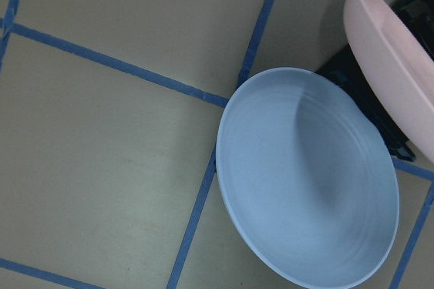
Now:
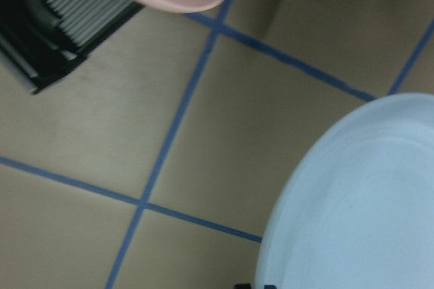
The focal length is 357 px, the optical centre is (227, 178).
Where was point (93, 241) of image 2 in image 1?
out of view
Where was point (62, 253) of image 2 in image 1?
out of view
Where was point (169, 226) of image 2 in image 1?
out of view
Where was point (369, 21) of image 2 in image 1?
out of view
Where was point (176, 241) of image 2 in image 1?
out of view
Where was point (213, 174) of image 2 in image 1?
out of view
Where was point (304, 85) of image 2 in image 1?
out of view
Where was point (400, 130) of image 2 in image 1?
out of view
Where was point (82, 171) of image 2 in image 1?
out of view
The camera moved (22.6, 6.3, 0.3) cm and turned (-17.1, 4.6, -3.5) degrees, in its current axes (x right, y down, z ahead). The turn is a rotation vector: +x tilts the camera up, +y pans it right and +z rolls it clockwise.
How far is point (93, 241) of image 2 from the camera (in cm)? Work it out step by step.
In image 1: out of view, so can't triangulate
Depth by eye ≈ 49.6 cm
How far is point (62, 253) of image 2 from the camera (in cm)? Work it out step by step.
In image 1: out of view, so can't triangulate
Depth by eye ≈ 49.7 cm
